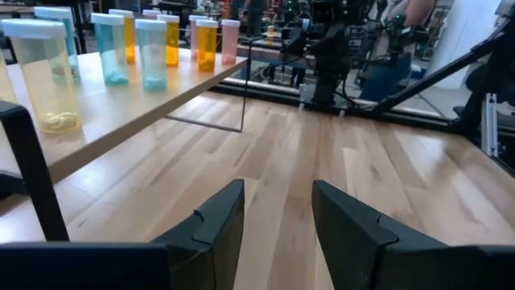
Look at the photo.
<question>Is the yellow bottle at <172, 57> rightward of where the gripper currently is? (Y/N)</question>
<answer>N.</answer>
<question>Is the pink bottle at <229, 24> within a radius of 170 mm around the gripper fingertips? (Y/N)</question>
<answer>N.</answer>
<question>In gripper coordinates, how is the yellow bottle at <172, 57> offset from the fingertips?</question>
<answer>Left by 127 mm; up by 49 mm; forward by 271 mm.</answer>
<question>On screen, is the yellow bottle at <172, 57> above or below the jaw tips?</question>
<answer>Above.</answer>
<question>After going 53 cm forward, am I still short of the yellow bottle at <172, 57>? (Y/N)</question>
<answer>N.</answer>
